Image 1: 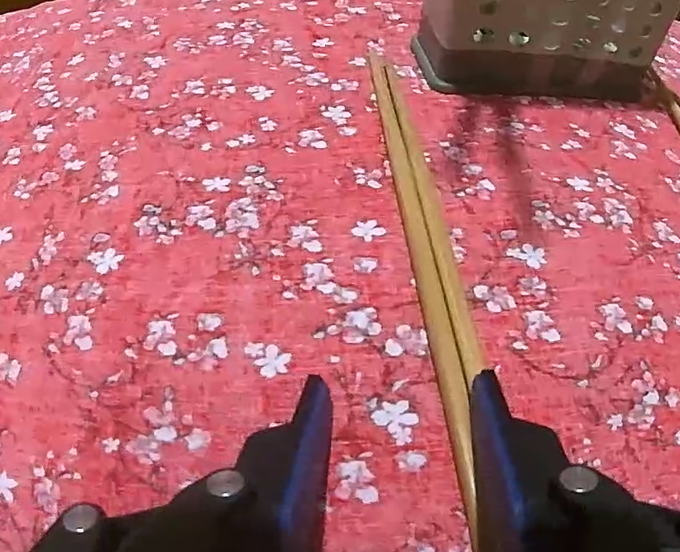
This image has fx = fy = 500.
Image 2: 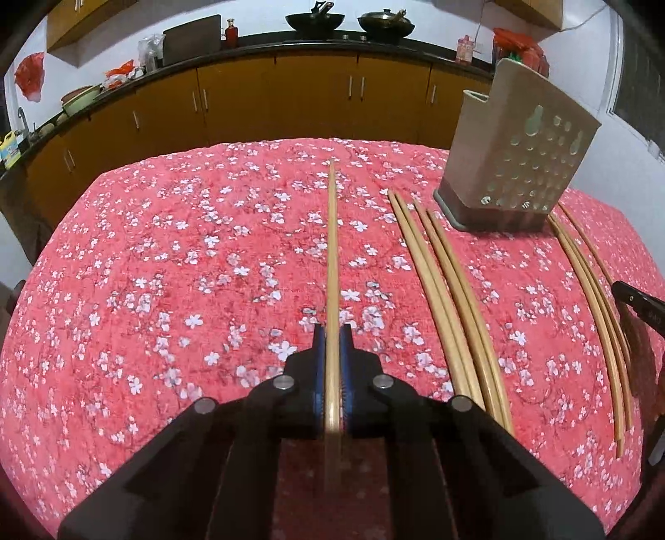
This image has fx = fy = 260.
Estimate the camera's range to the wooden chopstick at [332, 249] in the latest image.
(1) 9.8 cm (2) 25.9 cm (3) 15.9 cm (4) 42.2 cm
3
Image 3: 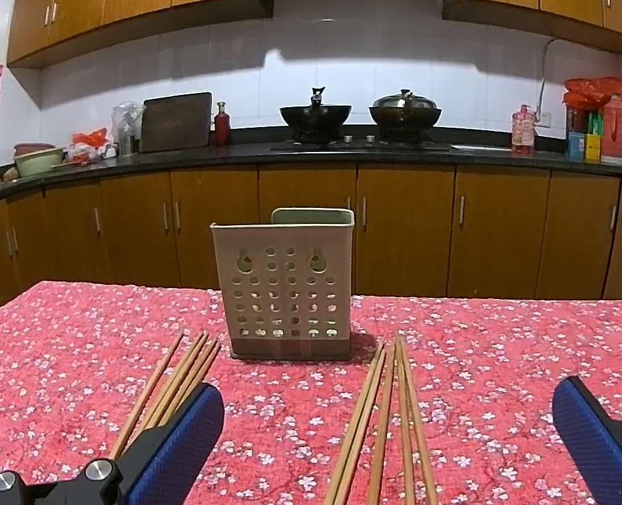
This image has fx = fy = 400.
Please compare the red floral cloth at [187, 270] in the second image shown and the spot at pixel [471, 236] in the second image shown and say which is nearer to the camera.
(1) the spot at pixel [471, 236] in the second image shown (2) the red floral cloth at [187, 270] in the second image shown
2
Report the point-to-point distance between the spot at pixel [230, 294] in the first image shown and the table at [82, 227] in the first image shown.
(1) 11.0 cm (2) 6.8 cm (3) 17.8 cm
2
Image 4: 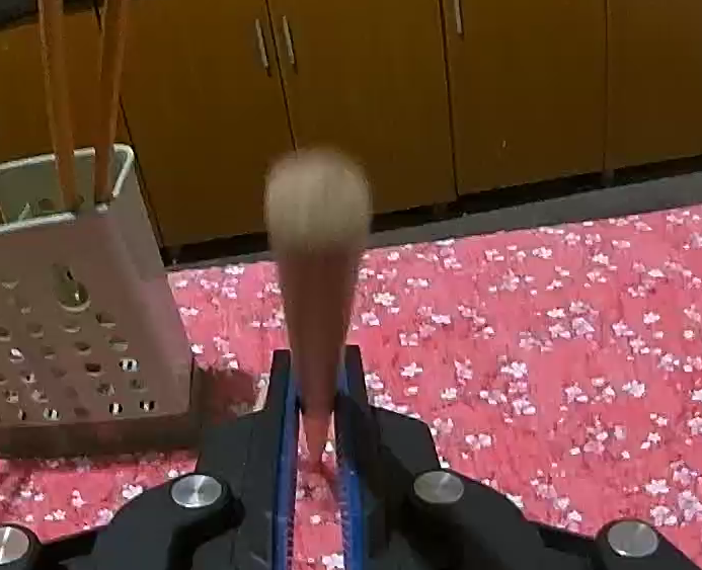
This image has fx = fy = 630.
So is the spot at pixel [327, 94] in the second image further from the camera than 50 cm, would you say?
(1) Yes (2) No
1
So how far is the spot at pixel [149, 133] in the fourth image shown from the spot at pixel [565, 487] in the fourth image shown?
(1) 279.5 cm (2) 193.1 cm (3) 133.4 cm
3
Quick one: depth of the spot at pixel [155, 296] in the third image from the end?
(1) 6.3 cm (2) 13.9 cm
2
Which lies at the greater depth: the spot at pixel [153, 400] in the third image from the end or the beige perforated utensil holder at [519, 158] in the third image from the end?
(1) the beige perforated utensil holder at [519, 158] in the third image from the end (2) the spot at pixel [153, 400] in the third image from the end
1
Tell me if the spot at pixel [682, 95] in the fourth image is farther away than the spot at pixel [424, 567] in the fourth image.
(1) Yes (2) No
1
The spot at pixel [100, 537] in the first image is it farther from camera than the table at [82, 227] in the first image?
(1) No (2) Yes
1
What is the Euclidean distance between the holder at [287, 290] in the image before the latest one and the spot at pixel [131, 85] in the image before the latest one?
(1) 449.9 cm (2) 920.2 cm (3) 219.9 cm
3
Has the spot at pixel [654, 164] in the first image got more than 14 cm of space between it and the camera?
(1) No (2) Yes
2
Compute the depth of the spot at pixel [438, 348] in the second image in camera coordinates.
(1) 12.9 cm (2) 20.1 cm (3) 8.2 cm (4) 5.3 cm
1
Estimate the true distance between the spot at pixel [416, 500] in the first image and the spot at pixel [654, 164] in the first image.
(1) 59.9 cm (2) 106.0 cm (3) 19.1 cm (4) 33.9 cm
3
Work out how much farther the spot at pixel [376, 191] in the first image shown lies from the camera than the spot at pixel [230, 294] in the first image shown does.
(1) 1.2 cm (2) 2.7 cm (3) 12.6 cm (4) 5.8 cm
2
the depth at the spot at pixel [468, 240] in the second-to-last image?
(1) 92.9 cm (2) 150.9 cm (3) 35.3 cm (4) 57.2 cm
2
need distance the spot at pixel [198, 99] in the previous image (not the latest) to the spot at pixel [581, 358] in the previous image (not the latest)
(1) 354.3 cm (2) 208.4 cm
2
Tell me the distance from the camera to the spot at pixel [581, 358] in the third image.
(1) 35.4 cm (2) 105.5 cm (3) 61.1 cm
1
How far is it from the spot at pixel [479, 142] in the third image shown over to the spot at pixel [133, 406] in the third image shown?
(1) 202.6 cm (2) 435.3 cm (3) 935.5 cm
1
